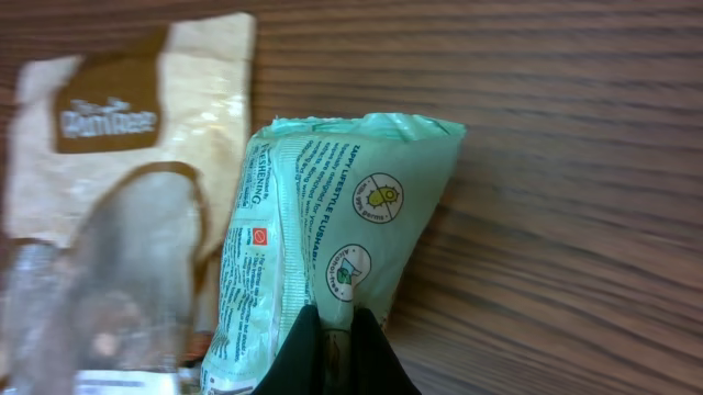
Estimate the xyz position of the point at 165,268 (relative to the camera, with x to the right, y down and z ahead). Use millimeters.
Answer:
(-84, 33, 162)

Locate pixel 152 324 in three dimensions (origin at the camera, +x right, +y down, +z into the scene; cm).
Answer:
(-8.6, 5.7, 15.6)

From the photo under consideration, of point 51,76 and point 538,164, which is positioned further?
point 51,76

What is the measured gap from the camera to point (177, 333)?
0.154 metres

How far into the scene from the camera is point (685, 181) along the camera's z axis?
0.400 feet

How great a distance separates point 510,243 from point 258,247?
3.73 inches

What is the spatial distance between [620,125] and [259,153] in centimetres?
13.0

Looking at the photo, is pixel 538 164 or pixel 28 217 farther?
pixel 28 217

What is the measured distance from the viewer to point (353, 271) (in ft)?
0.296

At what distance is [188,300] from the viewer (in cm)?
16.1

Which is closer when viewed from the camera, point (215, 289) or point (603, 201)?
point (603, 201)

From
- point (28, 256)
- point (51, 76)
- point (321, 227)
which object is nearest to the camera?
point (321, 227)

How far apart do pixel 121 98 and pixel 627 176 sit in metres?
0.227

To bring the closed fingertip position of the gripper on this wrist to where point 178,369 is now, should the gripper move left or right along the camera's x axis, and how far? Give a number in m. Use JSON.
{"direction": "left", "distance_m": 0.072}

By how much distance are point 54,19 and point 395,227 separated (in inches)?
10.29

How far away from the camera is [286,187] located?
0.104m

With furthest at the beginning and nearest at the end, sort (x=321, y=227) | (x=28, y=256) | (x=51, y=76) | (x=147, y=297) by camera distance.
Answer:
(x=51, y=76), (x=28, y=256), (x=147, y=297), (x=321, y=227)

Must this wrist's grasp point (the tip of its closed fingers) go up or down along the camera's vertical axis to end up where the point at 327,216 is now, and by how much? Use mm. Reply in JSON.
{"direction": "up", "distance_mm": 29}

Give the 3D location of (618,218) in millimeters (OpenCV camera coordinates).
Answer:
(98, 8, 127)

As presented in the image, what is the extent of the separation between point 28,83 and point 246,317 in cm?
23.4

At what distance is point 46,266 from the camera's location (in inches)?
7.24

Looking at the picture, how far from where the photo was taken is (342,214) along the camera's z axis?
0.305ft

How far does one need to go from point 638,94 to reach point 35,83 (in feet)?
1.034

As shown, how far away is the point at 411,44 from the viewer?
15.2cm

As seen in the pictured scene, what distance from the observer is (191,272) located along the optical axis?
16.4cm

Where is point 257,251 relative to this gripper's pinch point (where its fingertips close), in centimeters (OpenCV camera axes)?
(-2.9, -1.7, 1.9)

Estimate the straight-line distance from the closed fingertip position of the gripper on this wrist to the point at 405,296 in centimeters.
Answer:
6.0
